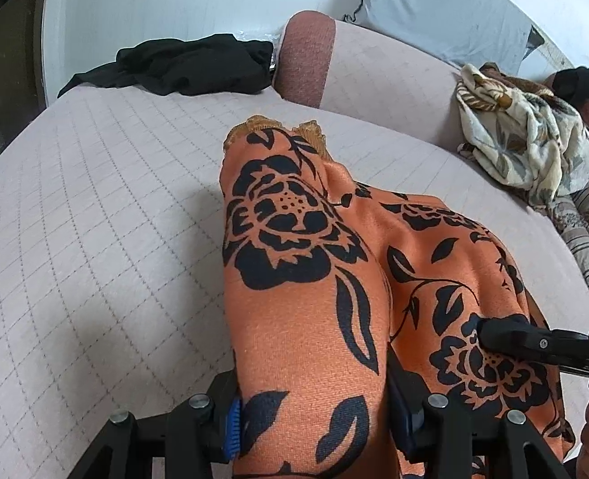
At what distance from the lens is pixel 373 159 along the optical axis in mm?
395

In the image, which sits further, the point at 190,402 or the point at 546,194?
the point at 546,194

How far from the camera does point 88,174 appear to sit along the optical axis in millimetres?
258

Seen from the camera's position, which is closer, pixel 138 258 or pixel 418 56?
pixel 138 258

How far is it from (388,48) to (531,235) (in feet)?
1.680

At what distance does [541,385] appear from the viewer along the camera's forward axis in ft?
0.318

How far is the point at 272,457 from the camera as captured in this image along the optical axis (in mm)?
65

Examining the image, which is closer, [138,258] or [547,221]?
[138,258]

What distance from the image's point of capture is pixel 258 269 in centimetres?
10.4

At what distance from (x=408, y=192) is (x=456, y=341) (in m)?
0.265

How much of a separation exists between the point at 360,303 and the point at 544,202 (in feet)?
2.238

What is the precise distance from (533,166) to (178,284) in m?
0.704

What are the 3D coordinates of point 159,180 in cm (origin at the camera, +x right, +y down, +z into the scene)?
(-14.3, -6.6, 26.4)

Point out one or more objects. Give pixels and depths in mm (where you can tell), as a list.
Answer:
- orange garment (311, 327): 87 mm
- crumpled cream floral cloth (529, 138): 423 mm
- grey pillow (443, 7)
- quilted pale sofa seat (90, 237): 199 mm
- black garment (171, 63): 435 mm

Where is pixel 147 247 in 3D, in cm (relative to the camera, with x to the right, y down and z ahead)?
(-12.0, 0.3, 20.4)

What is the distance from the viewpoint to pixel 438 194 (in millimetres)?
373

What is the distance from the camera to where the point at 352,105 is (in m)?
0.549

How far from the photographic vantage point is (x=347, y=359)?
3.25 inches
